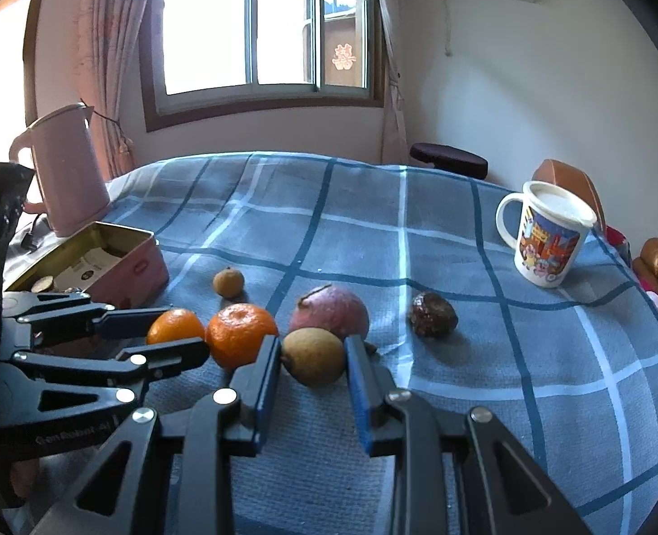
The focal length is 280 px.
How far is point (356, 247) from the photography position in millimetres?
290

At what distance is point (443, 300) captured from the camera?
0.196 meters

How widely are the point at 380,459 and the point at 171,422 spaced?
108mm

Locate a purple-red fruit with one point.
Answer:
[330, 312]

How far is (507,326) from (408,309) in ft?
0.313

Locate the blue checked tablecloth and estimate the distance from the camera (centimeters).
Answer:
[408,244], 29.2 centimeters

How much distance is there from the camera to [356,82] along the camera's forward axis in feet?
6.270

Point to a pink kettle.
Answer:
[68, 172]

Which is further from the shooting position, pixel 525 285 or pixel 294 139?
pixel 294 139

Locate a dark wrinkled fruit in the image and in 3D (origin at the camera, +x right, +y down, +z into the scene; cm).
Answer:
(433, 314), at (7.5, 3.3, 18.5)

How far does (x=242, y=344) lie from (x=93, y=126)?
1.141 m

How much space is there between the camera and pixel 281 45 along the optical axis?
126.8cm

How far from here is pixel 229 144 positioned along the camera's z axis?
125.4cm

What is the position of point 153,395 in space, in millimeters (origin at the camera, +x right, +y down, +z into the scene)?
(-112, 82, 137)

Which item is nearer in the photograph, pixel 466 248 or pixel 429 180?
pixel 466 248

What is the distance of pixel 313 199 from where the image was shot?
347 millimetres

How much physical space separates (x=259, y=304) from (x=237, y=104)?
1.350 metres

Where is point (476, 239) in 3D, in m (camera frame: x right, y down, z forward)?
(0.187, -0.036, 0.312)

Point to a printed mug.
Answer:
(548,235)

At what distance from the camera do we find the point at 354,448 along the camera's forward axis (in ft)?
0.414

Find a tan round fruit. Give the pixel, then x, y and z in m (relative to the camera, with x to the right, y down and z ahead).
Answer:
(314,356), at (-0.006, 0.035, 0.105)

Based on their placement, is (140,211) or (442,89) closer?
(140,211)

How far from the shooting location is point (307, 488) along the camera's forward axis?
0.106 m
